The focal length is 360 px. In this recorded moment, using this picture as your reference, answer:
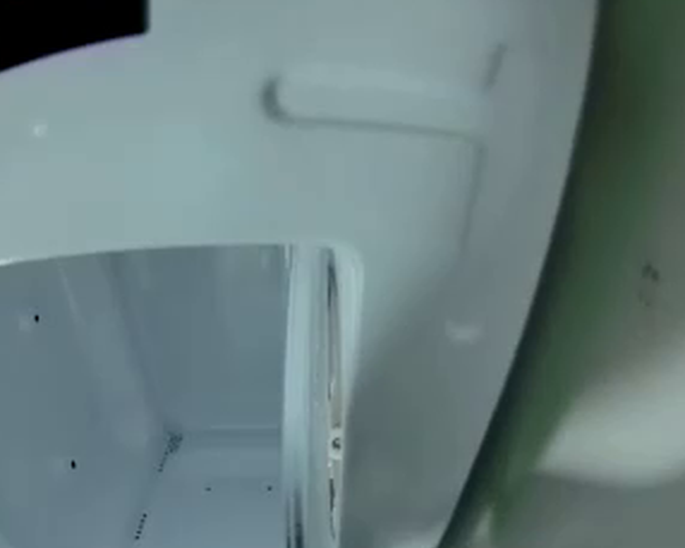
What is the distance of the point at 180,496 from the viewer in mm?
284

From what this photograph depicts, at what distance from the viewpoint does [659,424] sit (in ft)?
0.191

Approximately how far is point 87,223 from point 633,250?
0.105 metres

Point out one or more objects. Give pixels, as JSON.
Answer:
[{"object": "plate", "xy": [310, 472]}]

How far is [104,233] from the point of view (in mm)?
57

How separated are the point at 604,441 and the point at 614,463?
14mm

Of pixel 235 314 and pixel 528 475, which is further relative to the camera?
pixel 235 314

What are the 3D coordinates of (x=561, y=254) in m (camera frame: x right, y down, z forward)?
(0.057, -0.008, 0.089)

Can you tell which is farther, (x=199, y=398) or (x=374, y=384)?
(x=199, y=398)

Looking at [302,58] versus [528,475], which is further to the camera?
[528,475]

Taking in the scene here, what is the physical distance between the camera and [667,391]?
60 millimetres

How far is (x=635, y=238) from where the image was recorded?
2.65 inches

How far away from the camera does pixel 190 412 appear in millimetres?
346

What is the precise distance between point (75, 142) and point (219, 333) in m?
0.293

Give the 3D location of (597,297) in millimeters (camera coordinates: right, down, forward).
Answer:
(61, 2, 77)

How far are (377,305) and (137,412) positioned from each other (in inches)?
13.27

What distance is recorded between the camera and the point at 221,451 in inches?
13.29

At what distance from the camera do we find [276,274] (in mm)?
320
